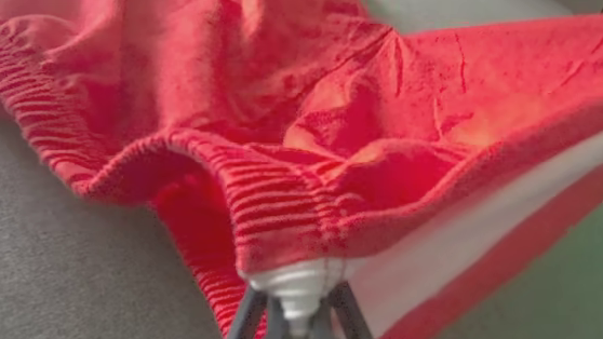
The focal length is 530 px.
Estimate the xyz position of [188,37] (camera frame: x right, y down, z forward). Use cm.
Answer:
(-5.1, -6.0, 24.7)

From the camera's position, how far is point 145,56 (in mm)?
229

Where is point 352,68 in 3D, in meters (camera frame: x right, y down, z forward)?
(0.027, -0.052, 0.283)

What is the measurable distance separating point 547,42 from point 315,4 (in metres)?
0.128

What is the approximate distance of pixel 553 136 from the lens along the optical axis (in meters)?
0.162

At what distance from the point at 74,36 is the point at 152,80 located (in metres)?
0.034

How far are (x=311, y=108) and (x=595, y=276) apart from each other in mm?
185

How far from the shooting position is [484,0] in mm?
532

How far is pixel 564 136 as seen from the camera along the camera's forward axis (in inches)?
6.51

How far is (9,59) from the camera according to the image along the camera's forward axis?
17.6 centimetres

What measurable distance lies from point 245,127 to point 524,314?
155mm

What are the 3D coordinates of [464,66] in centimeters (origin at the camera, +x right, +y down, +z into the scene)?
(8.4, -5.3, 28.2)

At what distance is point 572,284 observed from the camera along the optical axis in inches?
10.77

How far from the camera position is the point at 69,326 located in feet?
0.503

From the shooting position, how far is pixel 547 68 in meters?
0.268

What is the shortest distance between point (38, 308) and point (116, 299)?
23 mm

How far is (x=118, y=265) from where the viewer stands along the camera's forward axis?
0.569 feet

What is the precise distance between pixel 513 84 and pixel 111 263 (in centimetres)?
20.5
